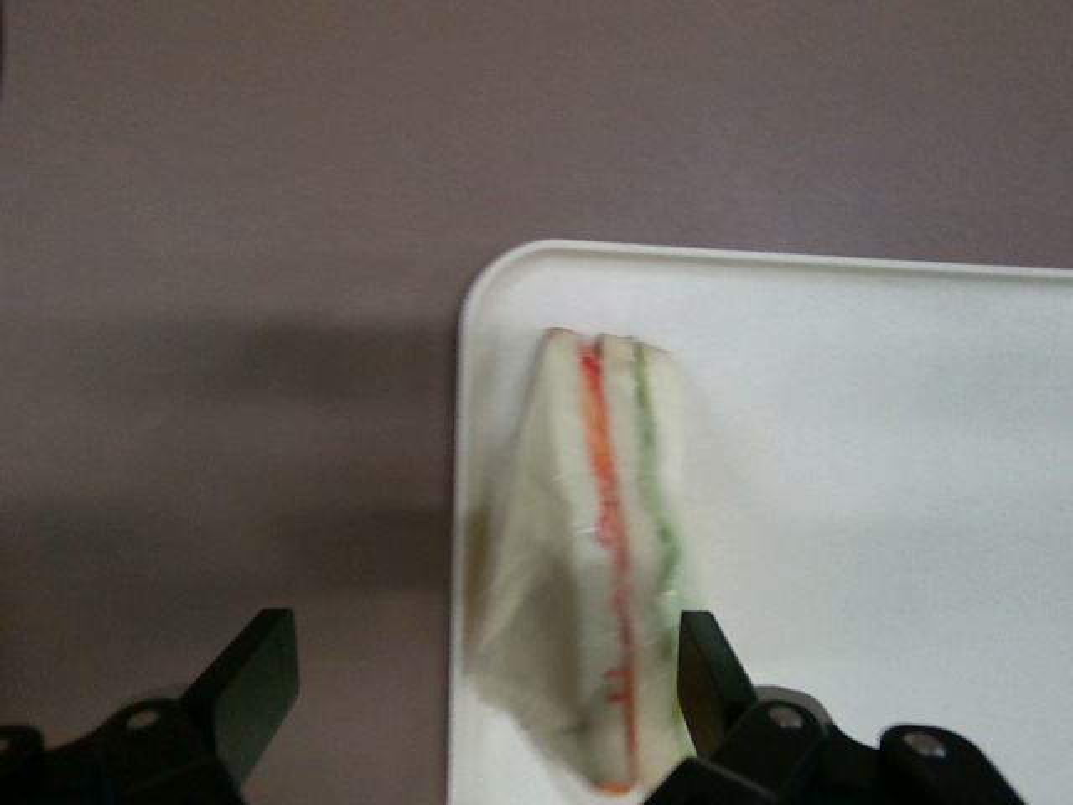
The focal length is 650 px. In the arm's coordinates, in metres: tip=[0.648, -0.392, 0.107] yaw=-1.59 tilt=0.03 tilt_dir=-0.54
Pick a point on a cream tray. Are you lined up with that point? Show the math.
Cream tray: pixel (874, 420)
Spot straight below the gripper: (501, 543)
Gap right in the image ≈ 0.145 m
Gap up in the image ≈ 0.033 m
Image right, in the arm's axes = (cos(yaw), sin(yaw)) = (cos(-1.59), sin(-1.59)) = (-0.019, -1.000)
Image up, in the arm's axes = (-sin(yaw), cos(yaw)) = (1.000, -0.019)
Move = gap right * image right + gap up * image up = 0.145 * (-0.019, -1.000) + 0.033 * (1.000, -0.019) = (0.030, -0.146) m
Target = tip + move = (0.648, -0.392) + (0.030, -0.146) = (0.678, -0.538) m
Length of the move = sqrt(0.030^2 + (-0.146)^2) = 0.149 m
Lined up (within 0.02 m)? 0.149 >= 0.02, so no
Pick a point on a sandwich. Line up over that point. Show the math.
Sandwich: pixel (590, 554)
Spot straight below the gripper: (501, 543)
Gap right in the image ≈ 0.027 m
Gap up in the image ≈ 0.007 m
Image right, in the arm's axes = (cos(yaw), sin(yaw)) = (cos(-1.59), sin(-1.59)) = (-0.019, -1.000)
Image up, in the arm's axes = (-sin(yaw), cos(yaw)) = (1.000, -0.019)
Move = gap right * image right + gap up * image up = 0.027 * (-0.019, -1.000) + 0.007 * (1.000, -0.019) = (0.006, -0.027) m
Target = tip + move = (0.648, -0.392) + (0.006, -0.027) = (0.654, -0.419) m
Length of the move = sqrt(0.006^2 + (-0.027)^2) = 0.028 m
Lined up before moving (within 0.02 m)? 0.028 >= 0.02, so no
